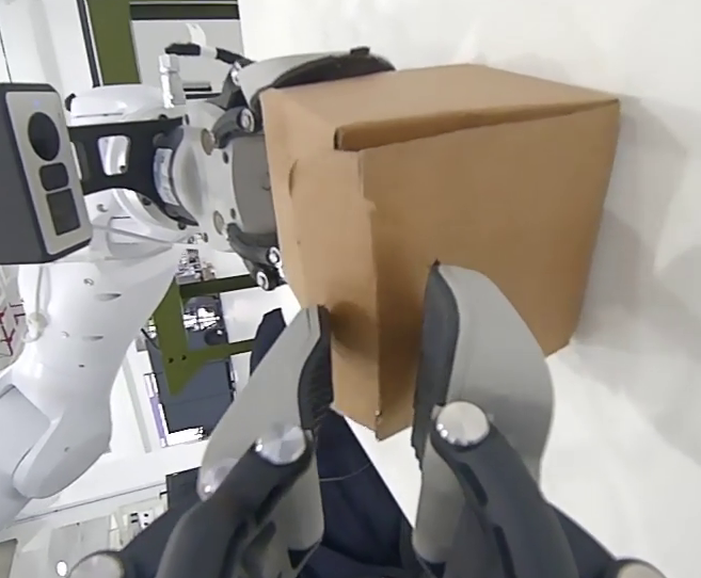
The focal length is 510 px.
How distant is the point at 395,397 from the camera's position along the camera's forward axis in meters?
0.133

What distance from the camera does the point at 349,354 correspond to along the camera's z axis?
0.445 feet

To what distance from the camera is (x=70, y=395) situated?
0.443m

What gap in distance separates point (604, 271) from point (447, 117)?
81mm

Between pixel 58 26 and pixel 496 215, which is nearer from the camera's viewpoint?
pixel 496 215

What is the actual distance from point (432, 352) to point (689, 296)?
0.083m

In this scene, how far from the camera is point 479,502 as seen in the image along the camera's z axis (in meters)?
0.074

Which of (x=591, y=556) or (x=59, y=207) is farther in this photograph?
(x=59, y=207)

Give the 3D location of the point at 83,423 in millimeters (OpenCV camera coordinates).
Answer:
(-244, 122, 463)

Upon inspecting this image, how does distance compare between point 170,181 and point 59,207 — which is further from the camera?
point 170,181

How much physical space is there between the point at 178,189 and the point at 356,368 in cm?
17.2

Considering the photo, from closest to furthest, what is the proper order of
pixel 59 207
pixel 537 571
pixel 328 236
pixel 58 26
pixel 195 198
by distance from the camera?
pixel 537 571 < pixel 328 236 < pixel 59 207 < pixel 195 198 < pixel 58 26

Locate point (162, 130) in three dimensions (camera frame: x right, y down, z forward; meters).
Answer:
(-0.102, -0.085, 0.277)

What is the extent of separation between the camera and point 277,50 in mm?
469

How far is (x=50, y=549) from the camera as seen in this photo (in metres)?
5.991

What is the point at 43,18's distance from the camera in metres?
6.051

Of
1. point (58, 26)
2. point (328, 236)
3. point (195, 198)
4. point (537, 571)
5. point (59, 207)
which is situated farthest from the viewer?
point (58, 26)

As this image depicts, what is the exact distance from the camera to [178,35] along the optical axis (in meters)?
0.810

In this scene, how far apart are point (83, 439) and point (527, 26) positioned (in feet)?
1.596

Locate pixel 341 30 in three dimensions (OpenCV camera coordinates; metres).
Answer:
(-0.007, -0.165, 0.324)

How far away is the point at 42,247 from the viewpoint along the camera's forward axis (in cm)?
19.8

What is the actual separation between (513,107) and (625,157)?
46 mm
